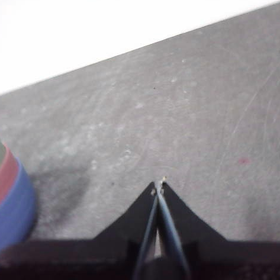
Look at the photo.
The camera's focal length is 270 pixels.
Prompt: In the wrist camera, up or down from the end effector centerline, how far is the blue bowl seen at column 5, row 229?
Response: down by 10 cm

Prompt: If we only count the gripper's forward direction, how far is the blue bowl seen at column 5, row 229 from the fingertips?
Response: around 9 cm

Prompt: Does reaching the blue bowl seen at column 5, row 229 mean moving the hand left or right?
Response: left

